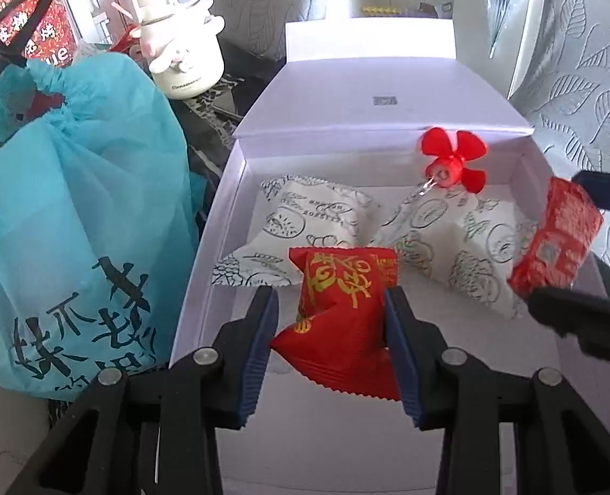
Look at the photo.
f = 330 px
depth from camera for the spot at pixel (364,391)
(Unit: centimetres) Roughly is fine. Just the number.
11
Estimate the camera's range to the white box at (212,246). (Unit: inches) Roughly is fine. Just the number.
7
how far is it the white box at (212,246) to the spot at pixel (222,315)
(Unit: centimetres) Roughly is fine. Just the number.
4
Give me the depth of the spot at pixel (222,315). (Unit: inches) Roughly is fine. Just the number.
8
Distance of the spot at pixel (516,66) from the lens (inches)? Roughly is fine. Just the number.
44
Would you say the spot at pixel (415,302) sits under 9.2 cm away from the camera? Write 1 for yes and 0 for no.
0
